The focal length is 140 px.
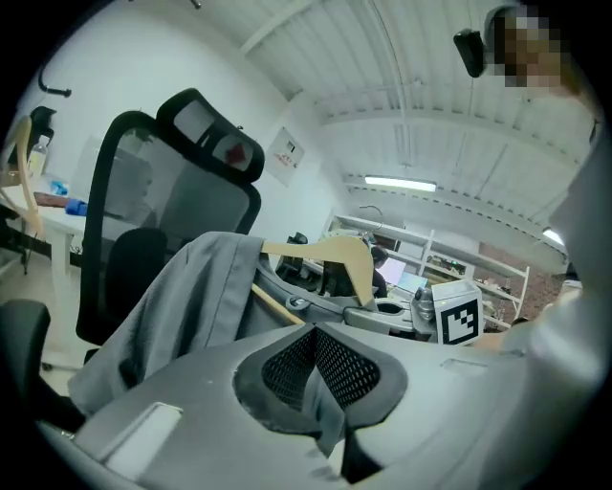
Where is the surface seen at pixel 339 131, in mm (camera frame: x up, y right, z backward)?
(1661, 455, -1727)

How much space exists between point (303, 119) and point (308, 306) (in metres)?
2.160

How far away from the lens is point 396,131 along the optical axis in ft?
4.721

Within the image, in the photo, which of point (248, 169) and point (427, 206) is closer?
point (248, 169)

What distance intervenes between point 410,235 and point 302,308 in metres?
2.590

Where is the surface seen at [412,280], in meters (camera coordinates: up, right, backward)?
(-0.410, 1.263, -1.505)

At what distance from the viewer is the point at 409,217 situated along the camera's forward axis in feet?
8.766

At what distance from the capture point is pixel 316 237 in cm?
273.4

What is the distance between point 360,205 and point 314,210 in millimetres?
1459

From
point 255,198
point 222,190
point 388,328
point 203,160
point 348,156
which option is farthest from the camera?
point 348,156

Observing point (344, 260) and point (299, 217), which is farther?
point (299, 217)

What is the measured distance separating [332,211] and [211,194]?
8.874 feet

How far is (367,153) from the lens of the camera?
210.7 cm

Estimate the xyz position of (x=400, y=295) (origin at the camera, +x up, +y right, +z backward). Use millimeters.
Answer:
(-574, 1093, -1504)

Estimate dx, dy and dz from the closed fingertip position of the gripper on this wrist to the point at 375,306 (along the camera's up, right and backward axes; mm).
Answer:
(-39, 96, -93)

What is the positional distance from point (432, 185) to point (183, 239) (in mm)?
2534

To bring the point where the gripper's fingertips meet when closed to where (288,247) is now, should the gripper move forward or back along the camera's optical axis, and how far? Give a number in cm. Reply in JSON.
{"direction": "forward", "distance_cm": 9.9}

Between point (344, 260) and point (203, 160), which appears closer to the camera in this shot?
point (344, 260)

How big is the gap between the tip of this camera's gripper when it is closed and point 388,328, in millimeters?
117

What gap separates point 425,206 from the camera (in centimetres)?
247.2

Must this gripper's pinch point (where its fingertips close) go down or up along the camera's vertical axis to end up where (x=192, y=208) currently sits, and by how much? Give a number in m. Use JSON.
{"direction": "up", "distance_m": 0.162}

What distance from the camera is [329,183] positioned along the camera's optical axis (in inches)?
101.80

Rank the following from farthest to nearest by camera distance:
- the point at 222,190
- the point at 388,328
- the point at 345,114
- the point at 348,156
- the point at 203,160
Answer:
1. the point at 348,156
2. the point at 345,114
3. the point at 222,190
4. the point at 203,160
5. the point at 388,328

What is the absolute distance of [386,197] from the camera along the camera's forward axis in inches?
115.75

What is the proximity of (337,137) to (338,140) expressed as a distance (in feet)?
0.210

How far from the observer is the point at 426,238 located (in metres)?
1.904

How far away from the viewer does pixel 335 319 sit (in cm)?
20.4
